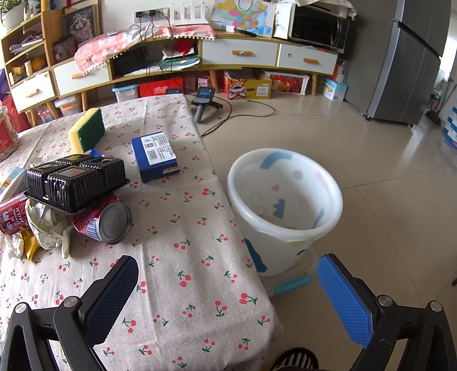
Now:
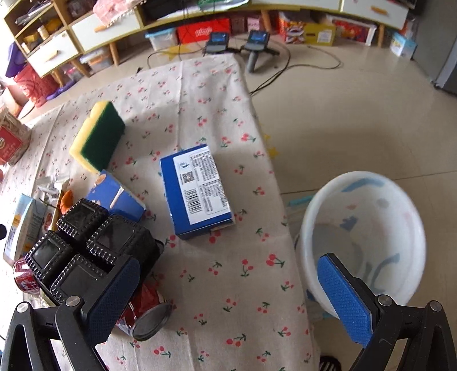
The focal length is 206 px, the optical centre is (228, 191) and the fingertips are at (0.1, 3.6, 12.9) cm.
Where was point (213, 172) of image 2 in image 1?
[166, 142]
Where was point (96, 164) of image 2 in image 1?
[84, 146]
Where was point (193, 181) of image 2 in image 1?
[153, 147]
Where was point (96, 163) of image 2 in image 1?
[85, 145]
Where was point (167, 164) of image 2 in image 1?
[136, 140]
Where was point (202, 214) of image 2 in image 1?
[158, 160]
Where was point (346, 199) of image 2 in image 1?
[268, 180]
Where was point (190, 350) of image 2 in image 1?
[142, 257]
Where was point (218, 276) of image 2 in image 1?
[167, 201]
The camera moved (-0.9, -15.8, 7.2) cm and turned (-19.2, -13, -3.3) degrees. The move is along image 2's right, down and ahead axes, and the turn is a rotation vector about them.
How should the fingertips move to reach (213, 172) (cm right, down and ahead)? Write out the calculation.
In image 1: (166, 142)
Lens distortion: small
Corrected for the turn = (166, 142) rotated by (19.2, 13, 3.3) degrees = (215, 61)
Disparity in y = 61 - 172 = -111 px
Pixels from centre = 61 - 191 = -130 px
Depth = (focal length * move down - pixels from centre * move ahead) / disparity = (206 * (-15.8) - (-130) * 7.2) / (-111) = (-3254.8 - (-936)) / (-111) = -2318.8 / (-111) = 20.9 cm
Right of the camera = (x - centre x) * depth / focal length = (213 - 228) * 20.9 / 206 = -1.5 cm
Down from the camera = (y - centre y) * depth / focal length = (172 - 191) * 20.9 / 206 = -1.9 cm
Offset = (right, down, depth) - fingertips = (-1.5, -1.9, 20.9) - (0.1, 3.6, 12.9) = (-1.6, -5.5, 8.0) cm
Between the fingers? no
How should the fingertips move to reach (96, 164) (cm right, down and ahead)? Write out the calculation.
In image 1: (84, 146)
Lens distortion: too large to triangulate
Estimated depth: about 22.4 cm
Right of the camera: about -17.1 cm
Down from the camera: about -3.5 cm
Offset = (right, down, depth) - fingertips = (-17.1, -3.5, 22.4) - (0.1, 3.6, 12.9) = (-17.2, -7.1, 9.5) cm
Between the fingers? no
